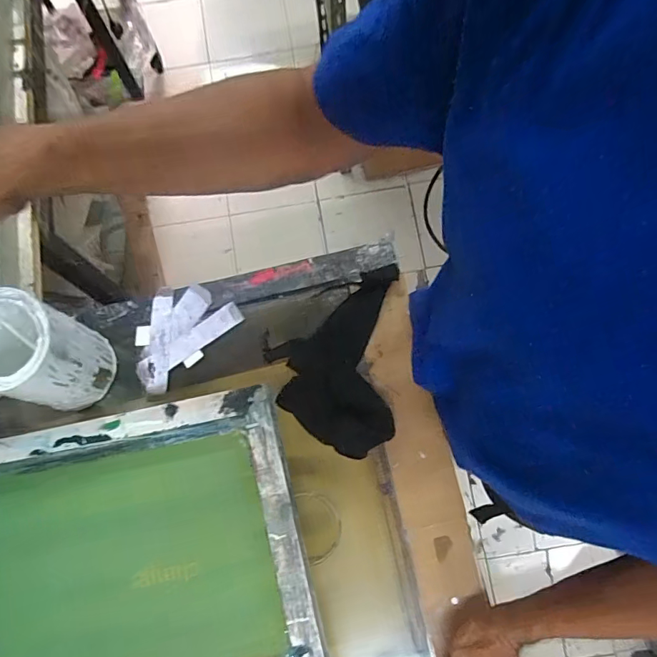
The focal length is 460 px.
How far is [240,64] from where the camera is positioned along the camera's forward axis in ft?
5.97

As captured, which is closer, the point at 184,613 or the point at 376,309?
the point at 184,613

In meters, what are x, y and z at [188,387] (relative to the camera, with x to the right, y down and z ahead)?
(-0.187, 0.084, 0.603)

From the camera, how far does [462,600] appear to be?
0.49 meters

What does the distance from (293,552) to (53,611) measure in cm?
30.5

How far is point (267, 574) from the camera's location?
1.557 feet

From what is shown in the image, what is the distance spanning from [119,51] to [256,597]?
143.7 centimetres

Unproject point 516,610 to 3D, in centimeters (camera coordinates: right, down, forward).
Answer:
(20.6, 31.0, 45.4)

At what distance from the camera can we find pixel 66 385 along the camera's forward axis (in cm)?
52.0

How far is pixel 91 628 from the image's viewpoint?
1.578ft

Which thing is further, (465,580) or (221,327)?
(221,327)

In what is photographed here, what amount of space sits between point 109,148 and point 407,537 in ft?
1.61

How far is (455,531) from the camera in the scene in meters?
0.52

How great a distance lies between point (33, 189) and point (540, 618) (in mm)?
575

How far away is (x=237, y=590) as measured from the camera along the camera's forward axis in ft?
1.56

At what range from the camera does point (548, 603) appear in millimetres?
434

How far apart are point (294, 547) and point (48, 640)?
31.9 centimetres

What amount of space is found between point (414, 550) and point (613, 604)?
0.691 feet

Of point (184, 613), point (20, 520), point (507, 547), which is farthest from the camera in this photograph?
point (507, 547)

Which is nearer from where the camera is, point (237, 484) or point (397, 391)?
point (237, 484)

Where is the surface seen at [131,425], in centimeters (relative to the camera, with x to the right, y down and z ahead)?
(-22.6, 11.6, 51.2)

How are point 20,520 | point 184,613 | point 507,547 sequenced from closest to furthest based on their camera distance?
point 184,613 < point 20,520 < point 507,547

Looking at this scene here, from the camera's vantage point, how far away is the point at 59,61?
51.97 inches
